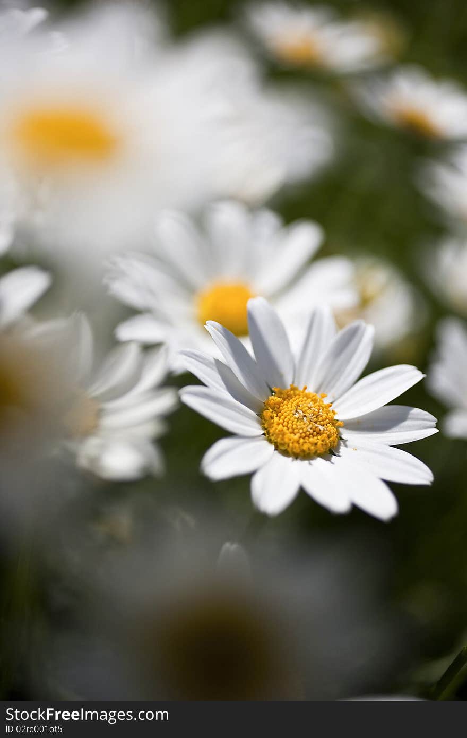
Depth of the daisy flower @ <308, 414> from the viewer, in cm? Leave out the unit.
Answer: 17.8
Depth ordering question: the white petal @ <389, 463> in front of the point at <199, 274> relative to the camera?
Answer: Yes.
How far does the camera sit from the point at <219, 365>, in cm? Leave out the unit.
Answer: 17.1
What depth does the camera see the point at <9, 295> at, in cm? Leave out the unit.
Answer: 18.7
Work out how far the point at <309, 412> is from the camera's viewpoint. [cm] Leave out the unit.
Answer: 17.9
